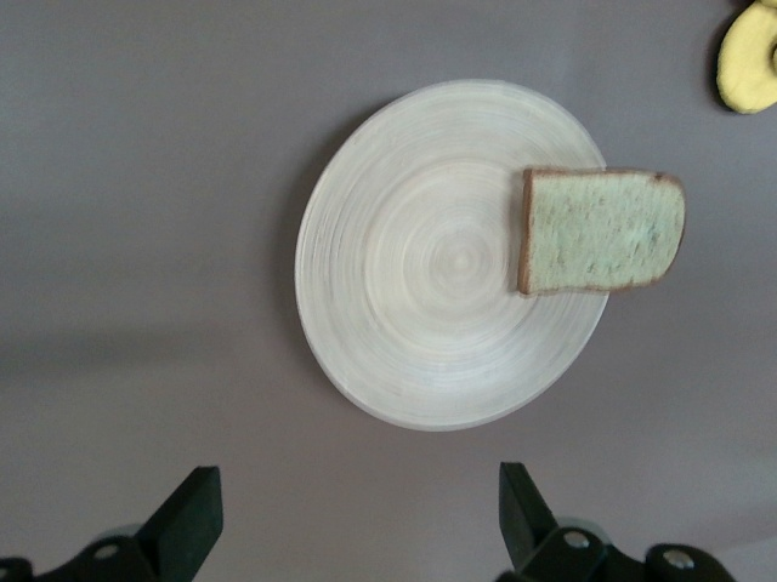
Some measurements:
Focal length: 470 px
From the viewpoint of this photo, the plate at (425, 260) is 42.1 centimeters away.
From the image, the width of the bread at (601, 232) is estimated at 14.5 centimeters.
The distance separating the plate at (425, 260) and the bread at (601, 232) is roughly 15.8 centimeters.
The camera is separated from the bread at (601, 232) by 41.5 centimeters.
